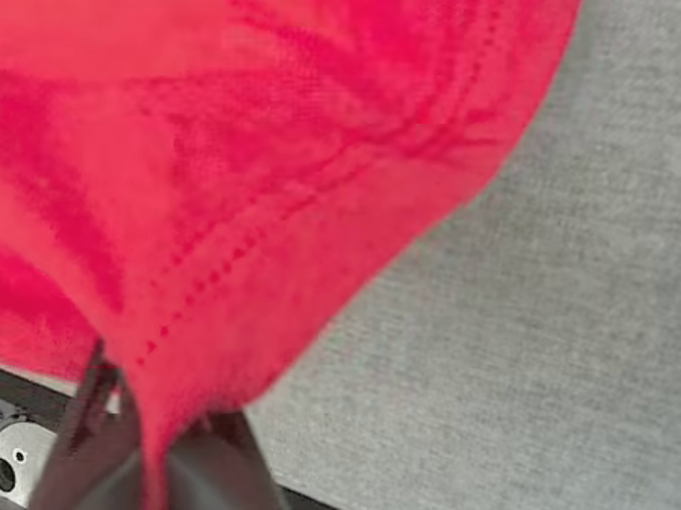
> How far from the camera would you say the spot at (237, 147) is (centimetres)? Roughly is fine.
15 centimetres
> how far away is the spot at (461, 331) from the camera in this shot
[centimetres] Roughly is fine.
17 centimetres
> What is the depth value of the spot at (403, 364) (centimetres)? Roughly is fine.
17 centimetres
> distance camera the spot at (563, 304)
[centimetres] Roughly is fine.
16 centimetres
> dist the spot at (530, 178) to the spot at (403, 364) (centimetres)? Roughly is fine.
5 centimetres
> Give the depth of the spot at (471, 8) relative to the camera. [centimetres] Roughly is fine.
14 centimetres
> How long would a straight line from the spot at (459, 347) to the spot at (471, 8) be (centimetres)? Roughly is fine.
7 centimetres
